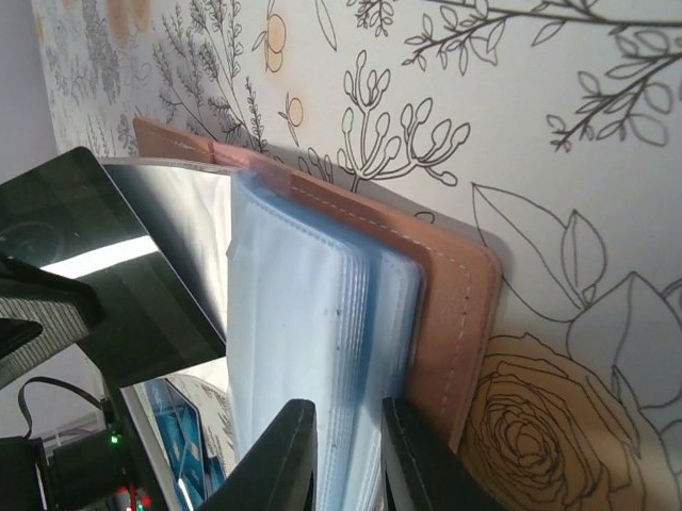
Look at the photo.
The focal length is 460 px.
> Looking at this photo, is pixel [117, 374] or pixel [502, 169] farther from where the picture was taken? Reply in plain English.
Comparing pixel [502, 169] and pixel [117, 374], the more distant object is pixel [117, 374].
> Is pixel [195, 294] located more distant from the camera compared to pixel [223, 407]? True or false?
false
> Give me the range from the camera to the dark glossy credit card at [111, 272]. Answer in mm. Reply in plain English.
The estimated depth of the dark glossy credit card at [111, 272] from the camera is 155 mm.
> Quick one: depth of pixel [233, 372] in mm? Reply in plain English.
Relative to the camera, pixel [233, 372] sits at a depth of 138 mm.
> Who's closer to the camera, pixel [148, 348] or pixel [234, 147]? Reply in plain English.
For pixel [148, 348] versus pixel [234, 147], closer to the camera is pixel [234, 147].
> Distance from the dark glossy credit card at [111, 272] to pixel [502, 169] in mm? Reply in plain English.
The distance of pixel [502, 169] from the dark glossy credit card at [111, 272] is about 134 mm.
